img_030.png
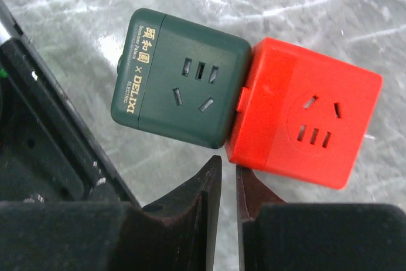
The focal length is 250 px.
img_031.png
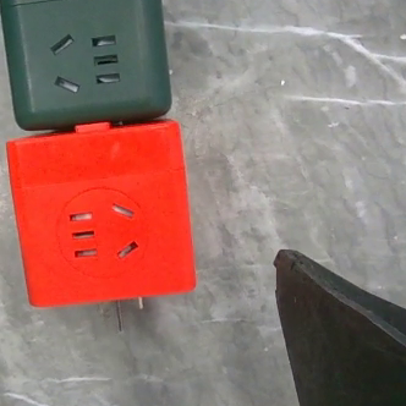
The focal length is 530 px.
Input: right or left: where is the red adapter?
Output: left
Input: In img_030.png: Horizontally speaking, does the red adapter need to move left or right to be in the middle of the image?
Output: left
